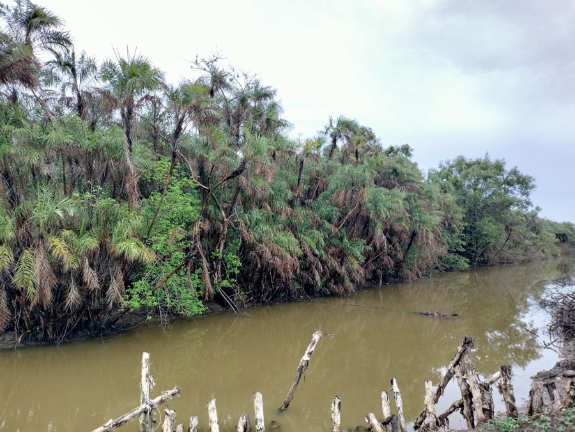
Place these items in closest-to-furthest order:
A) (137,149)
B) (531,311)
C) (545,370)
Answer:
(545,370) → (137,149) → (531,311)

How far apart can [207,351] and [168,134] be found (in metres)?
7.36

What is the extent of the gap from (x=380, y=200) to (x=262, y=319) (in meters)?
8.06

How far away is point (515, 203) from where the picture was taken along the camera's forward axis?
31.4 metres

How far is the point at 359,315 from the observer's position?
47.1 ft

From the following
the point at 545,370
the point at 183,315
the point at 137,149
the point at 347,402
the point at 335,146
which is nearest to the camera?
the point at 347,402

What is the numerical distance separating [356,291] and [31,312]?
47.5ft

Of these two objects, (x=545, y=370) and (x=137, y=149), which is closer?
(x=545, y=370)

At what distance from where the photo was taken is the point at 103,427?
4473mm

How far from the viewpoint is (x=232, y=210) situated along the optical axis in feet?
42.9

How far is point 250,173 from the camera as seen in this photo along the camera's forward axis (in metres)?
12.6

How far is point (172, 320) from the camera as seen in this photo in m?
12.6

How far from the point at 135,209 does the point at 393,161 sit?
16.1 m

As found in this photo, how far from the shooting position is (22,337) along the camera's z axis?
9.63m

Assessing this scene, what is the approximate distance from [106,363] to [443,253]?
2349 centimetres

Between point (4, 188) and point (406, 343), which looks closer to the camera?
point (4, 188)

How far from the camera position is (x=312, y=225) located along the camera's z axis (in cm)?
1605

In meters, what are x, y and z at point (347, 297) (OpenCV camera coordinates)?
(2.96, 4.02, 17.62)

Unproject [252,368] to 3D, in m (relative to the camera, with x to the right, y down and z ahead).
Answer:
(-0.85, 3.71, 8.70)

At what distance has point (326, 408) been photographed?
21.3ft

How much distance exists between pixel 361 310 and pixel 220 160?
340 inches

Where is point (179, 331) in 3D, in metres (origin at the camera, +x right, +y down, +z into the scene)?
(-3.53, 3.75, 11.59)

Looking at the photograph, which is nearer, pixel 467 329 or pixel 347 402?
pixel 347 402
